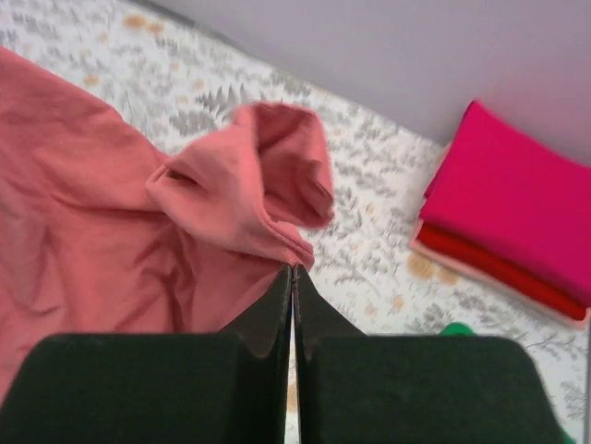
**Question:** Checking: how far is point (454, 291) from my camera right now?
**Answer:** 0.490 m.

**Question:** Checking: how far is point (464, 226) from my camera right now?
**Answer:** 0.450 m.

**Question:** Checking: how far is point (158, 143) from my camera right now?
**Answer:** 0.533 m.

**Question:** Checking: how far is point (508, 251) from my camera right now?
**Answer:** 0.440 m.

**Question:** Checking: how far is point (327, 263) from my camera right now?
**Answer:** 0.482 m.

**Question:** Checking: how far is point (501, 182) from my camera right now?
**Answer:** 0.477 m.

